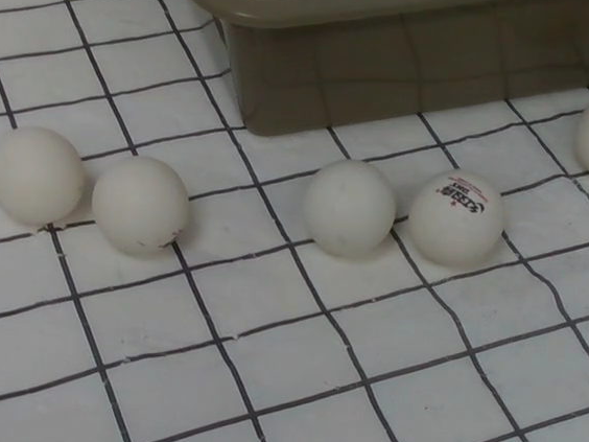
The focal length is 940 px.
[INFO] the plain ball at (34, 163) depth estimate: 39.3cm.
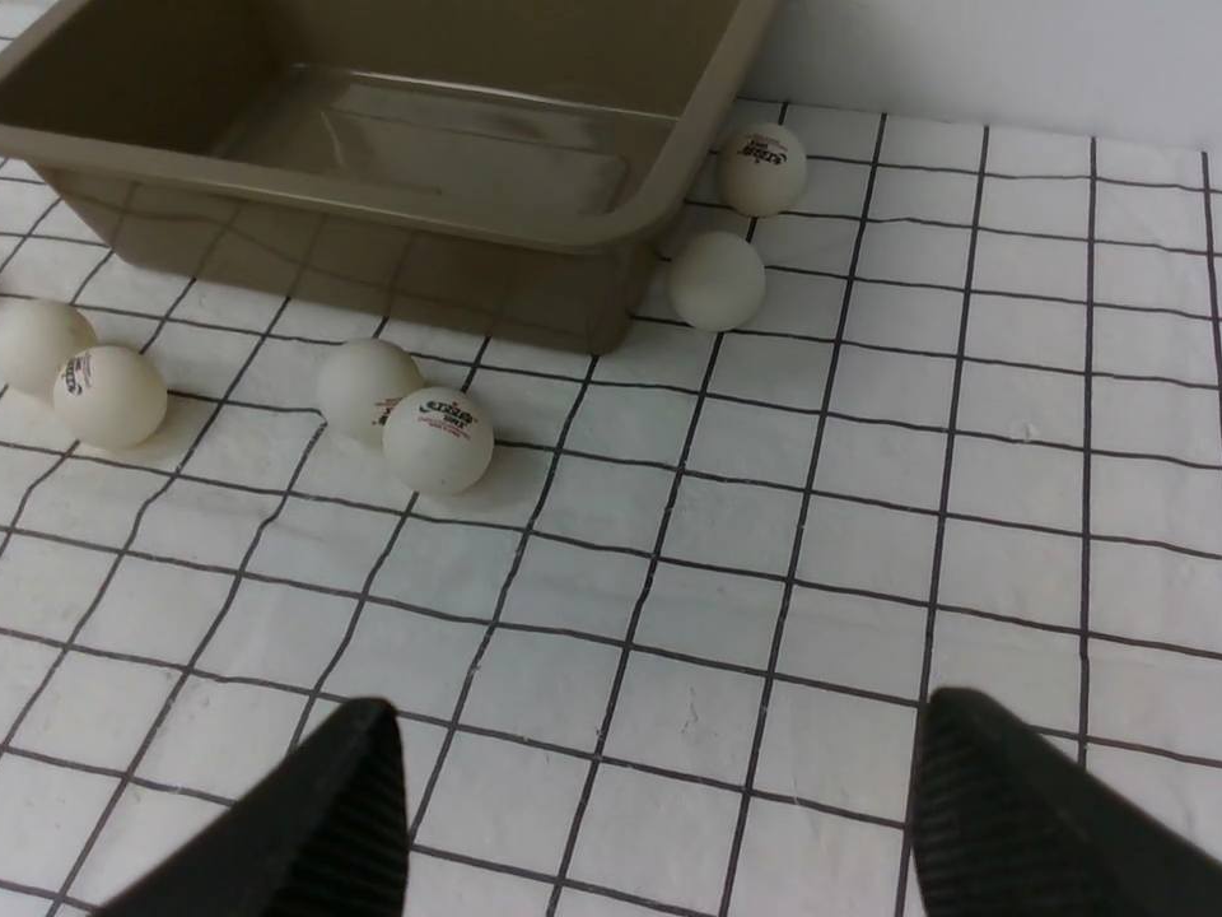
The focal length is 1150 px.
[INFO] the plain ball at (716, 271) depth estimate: 45.8cm.
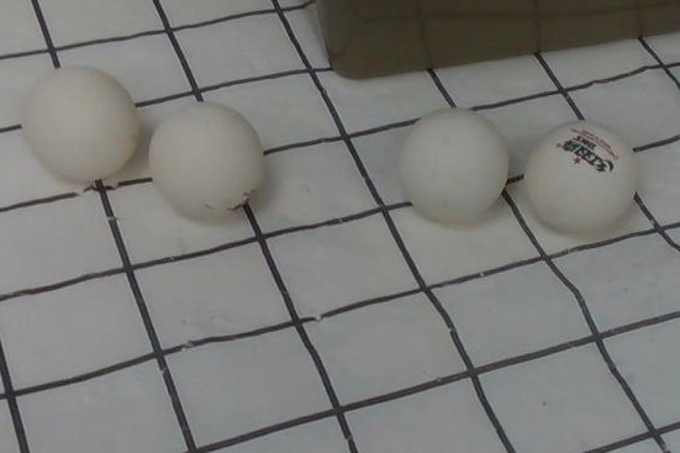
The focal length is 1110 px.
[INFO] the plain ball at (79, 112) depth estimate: 39.2cm.
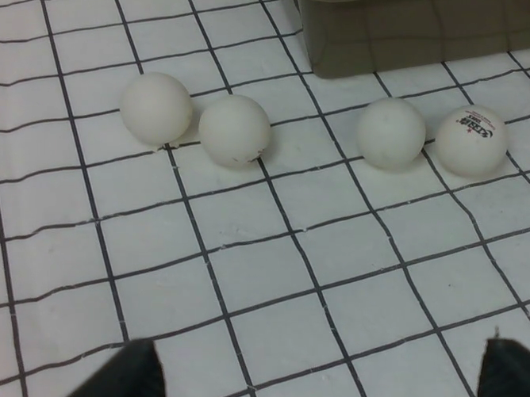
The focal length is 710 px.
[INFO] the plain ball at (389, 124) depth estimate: 40.0cm.
